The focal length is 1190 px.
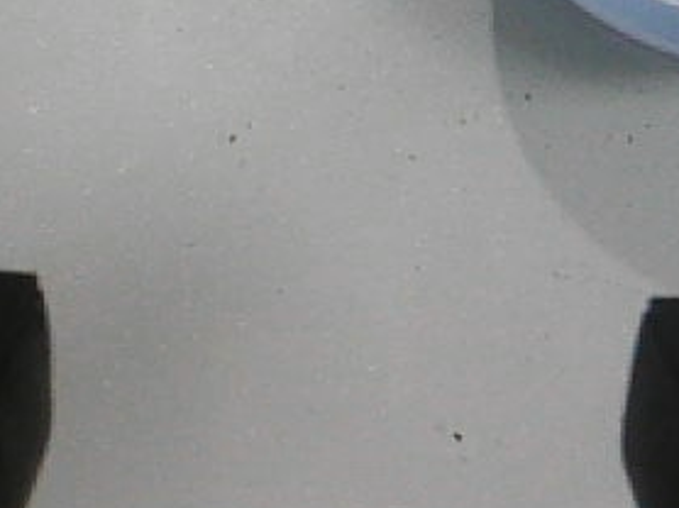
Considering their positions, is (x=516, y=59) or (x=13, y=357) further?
(x=516, y=59)

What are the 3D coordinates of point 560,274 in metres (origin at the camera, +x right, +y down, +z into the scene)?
(0.051, 0.005, 0.279)

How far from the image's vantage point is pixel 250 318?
28.1 cm

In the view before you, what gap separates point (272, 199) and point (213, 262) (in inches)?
0.79

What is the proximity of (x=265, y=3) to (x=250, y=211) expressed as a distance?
2.07 inches

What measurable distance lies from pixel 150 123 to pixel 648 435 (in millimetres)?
202

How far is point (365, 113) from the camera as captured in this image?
287 mm

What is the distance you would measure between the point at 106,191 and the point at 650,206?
12.9 cm

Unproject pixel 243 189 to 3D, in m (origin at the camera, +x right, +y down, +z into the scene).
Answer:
(-0.023, -0.015, 0.286)

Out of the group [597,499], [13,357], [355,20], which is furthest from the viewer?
[355,20]

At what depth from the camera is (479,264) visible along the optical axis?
28.0cm

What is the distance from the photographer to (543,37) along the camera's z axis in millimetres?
288

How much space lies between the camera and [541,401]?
0.900 ft

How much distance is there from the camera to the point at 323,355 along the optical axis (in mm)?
279

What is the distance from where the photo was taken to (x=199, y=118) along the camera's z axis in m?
0.289

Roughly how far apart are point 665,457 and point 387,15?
0.203 meters

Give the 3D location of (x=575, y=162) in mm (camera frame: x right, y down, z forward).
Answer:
(56, -22, 282)

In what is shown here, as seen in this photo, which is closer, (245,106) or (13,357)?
(13,357)

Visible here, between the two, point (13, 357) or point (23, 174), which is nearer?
point (13, 357)

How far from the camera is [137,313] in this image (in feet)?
0.928

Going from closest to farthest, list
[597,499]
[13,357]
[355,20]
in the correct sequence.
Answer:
1. [13,357]
2. [597,499]
3. [355,20]

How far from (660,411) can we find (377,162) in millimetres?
186

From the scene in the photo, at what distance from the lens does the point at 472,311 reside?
0.278 meters
